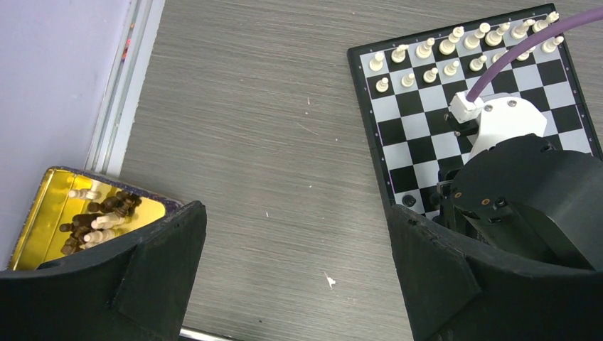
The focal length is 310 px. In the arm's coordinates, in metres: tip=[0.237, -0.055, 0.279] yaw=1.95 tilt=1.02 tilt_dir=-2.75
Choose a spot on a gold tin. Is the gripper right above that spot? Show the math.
Gold tin: pixel (36, 235)
Going straight down, the gripper lands at: (304, 214)
Gap right in the image ≈ -0.352 m
Gap up in the image ≈ -0.028 m
Image right, in the arm's axes = (cos(yaw), sin(yaw)) = (cos(1.95), sin(1.95)) = (-0.370, 0.929)
Image up, in the arm's axes = (-sin(yaw), cos(yaw)) = (-0.929, -0.370)
Move = gap right × image right + gap up × image up = -0.352 × (-0.370, 0.929) + (-0.028) × (-0.929, -0.370) = (0.156, -0.317) m
Goal = tip + move = (0.237, -0.055) + (0.156, -0.317) = (0.393, -0.372) m
Length of the move = √(0.156² + (-0.317)²) = 0.353 m
Lined up (within 0.02 m)? 0.353 ≥ 0.02, so no
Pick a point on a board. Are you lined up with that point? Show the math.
Board: pixel (427, 152)
Going straight down, the gripper lands at: (304, 214)
Gap right in the image ≈ 0.158 m
Gap up in the image ≈ 0.078 m
Image right, in the arm's axes = (cos(yaw), sin(yaw)) = (cos(1.95), sin(1.95)) = (-0.370, 0.929)
Image up, in the arm's axes = (-sin(yaw), cos(yaw)) = (-0.929, -0.370)
Move = gap right × image right + gap up × image up = 0.158 × (-0.370, 0.929) + 0.078 × (-0.929, -0.370) = (-0.131, 0.118) m
Goal = tip + move = (0.237, -0.055) + (-0.131, 0.118) = (0.106, 0.063) m
Length of the move = √((-0.131)² + 0.118²) = 0.176 m
Lined up (within 0.02 m)? 0.176 ≥ 0.02, so no
